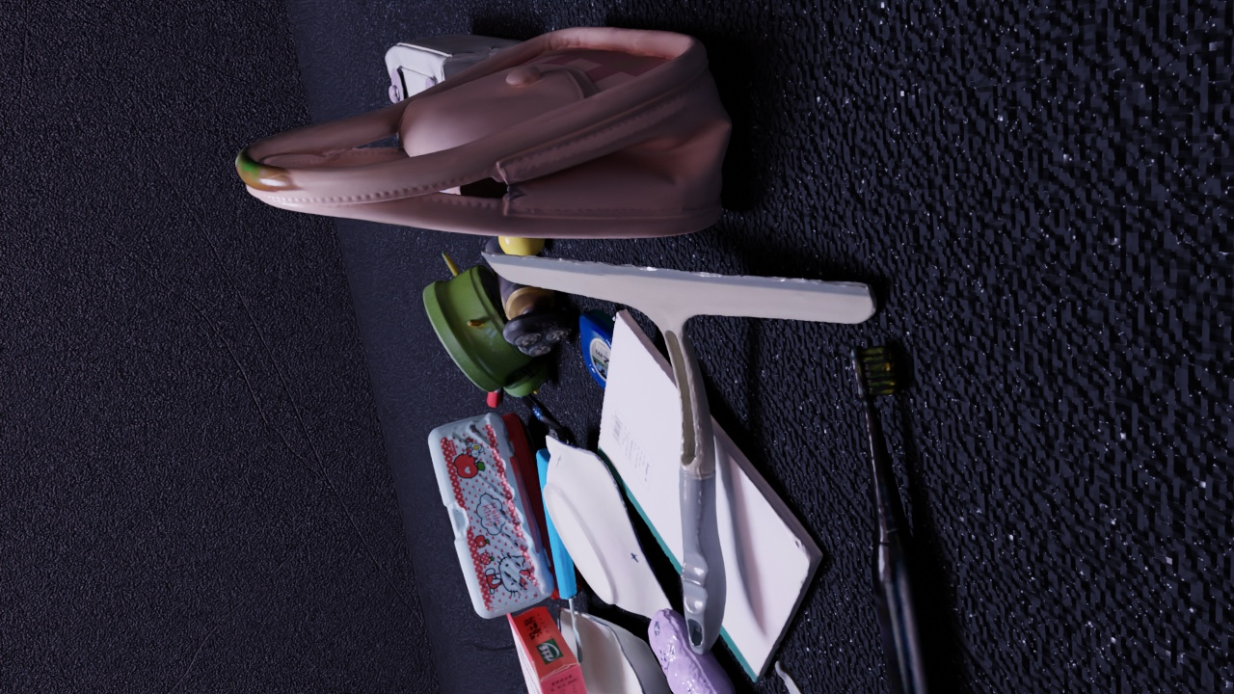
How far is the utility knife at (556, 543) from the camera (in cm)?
83.4
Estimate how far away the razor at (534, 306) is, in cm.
79.9
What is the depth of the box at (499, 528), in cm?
91.2
